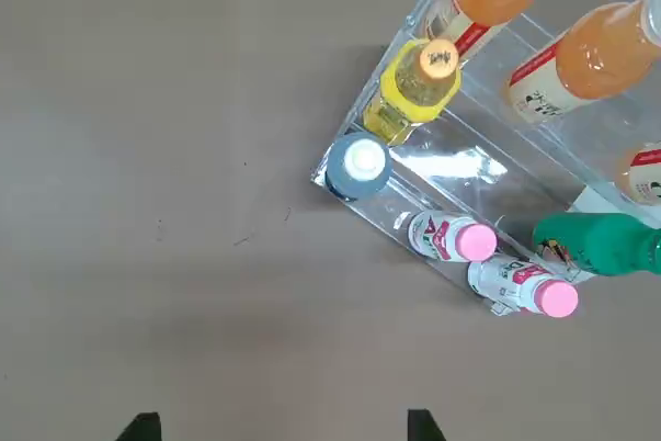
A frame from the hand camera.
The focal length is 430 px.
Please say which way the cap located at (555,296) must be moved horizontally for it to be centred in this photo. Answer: left
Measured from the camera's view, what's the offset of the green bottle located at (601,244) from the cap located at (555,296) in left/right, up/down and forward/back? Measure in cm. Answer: 2.9 to the right, 5.4 up and 3.0 back
